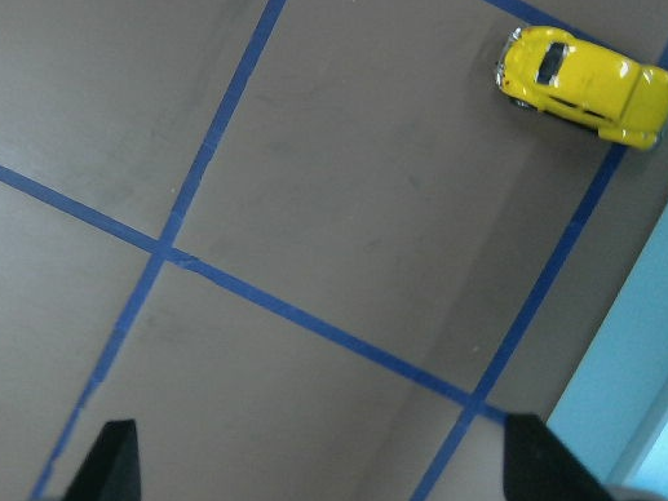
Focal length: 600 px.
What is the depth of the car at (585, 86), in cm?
34.5
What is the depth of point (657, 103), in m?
0.359
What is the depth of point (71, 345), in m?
0.417
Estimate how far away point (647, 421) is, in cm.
29.8
